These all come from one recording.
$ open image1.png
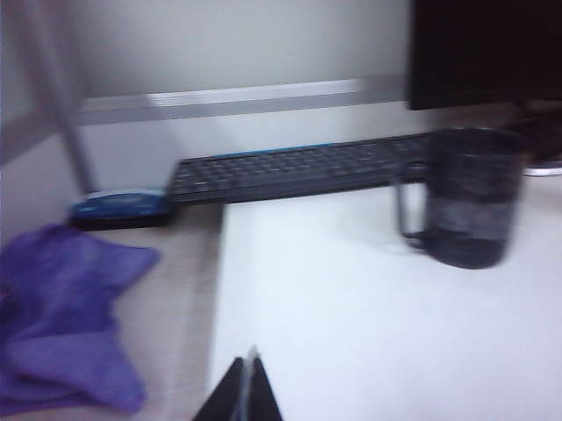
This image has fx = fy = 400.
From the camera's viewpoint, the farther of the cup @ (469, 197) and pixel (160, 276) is pixel (160, 276).
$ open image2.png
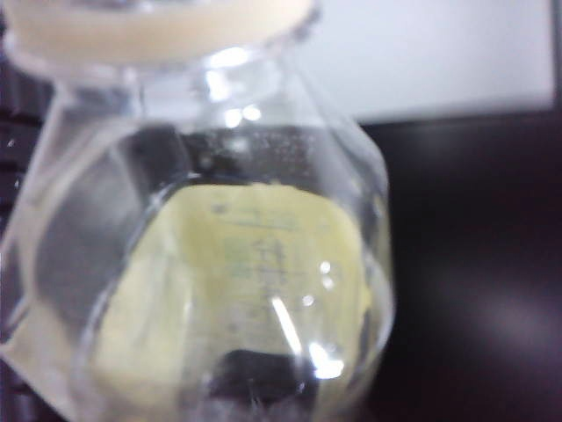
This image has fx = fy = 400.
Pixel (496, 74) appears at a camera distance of 28.8 cm.
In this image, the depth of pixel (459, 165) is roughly 18.7 cm.
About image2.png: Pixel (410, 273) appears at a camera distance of 19.0 cm.
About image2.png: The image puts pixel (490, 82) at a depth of 28.9 cm.
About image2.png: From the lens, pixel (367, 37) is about 30.1 cm away.
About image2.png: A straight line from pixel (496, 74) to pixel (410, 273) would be 18.5 cm long.
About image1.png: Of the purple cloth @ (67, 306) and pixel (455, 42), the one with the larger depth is pixel (455, 42).
